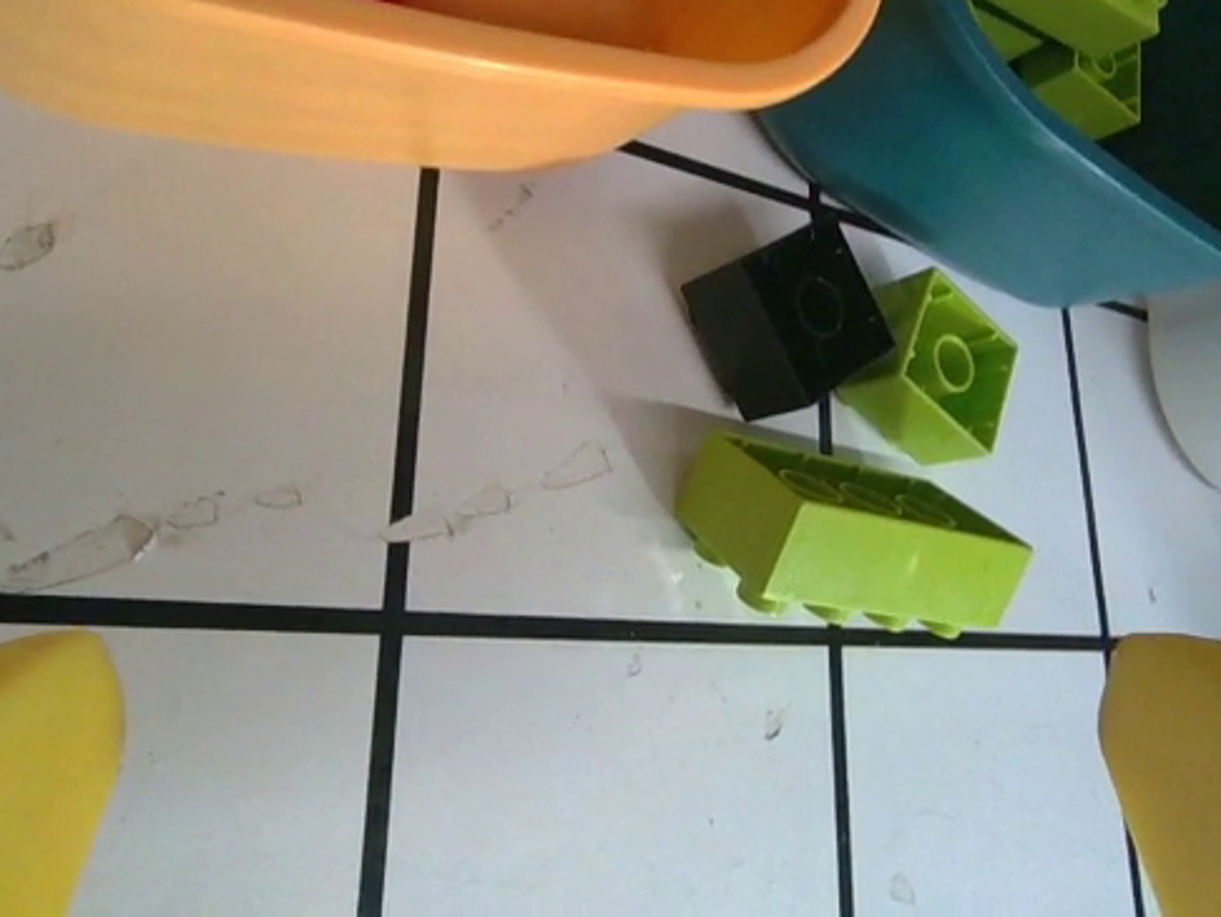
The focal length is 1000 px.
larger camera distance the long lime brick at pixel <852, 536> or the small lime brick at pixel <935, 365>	The small lime brick
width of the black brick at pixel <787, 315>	37 millimeters
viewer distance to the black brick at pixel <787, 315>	196 millimeters
